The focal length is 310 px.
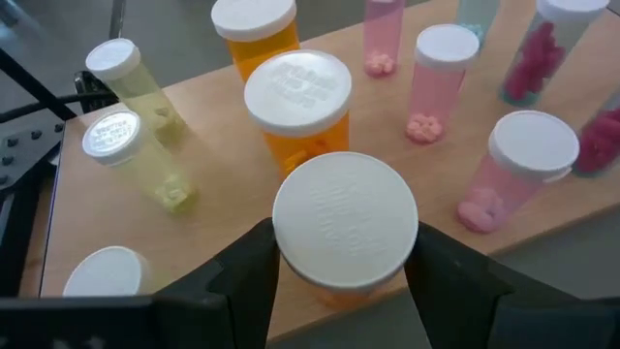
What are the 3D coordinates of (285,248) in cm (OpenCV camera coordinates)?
(-0.8, 2.2, 9.5)

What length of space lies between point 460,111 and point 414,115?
0.136ft

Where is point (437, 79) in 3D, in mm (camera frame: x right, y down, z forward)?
(57, -44, 142)

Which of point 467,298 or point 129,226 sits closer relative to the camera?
point 467,298

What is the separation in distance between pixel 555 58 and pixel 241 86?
191mm

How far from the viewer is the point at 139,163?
0.142 m

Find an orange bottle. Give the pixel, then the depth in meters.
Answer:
(344, 233), 0.097 meters

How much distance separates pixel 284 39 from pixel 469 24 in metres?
0.128

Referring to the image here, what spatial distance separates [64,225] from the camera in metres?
0.189

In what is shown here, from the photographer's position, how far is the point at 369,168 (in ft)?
0.349

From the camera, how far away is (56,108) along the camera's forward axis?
22.8 centimetres

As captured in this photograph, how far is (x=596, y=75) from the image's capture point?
19.4cm

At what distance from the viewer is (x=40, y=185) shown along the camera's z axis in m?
0.258

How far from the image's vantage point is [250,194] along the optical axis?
0.598 feet

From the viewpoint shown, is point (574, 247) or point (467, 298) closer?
point (467, 298)

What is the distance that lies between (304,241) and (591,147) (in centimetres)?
15.2

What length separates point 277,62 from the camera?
13.7 centimetres

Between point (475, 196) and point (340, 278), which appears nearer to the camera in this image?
point (340, 278)
